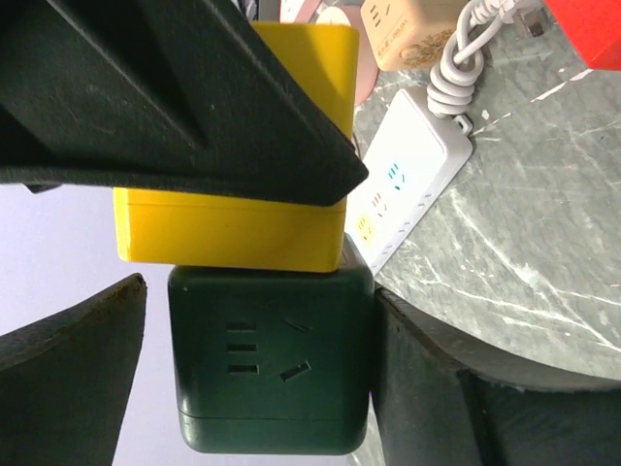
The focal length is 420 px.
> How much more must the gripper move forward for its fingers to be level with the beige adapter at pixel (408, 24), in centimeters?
21.5 cm ahead.
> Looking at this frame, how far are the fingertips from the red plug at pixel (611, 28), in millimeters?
178 mm in a straight line.
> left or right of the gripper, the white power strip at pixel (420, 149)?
Easy: right.
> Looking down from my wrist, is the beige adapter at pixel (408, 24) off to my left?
No.
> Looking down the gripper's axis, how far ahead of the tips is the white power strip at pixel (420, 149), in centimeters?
Approximately 18.9 cm.
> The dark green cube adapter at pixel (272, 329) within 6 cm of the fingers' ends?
Yes.
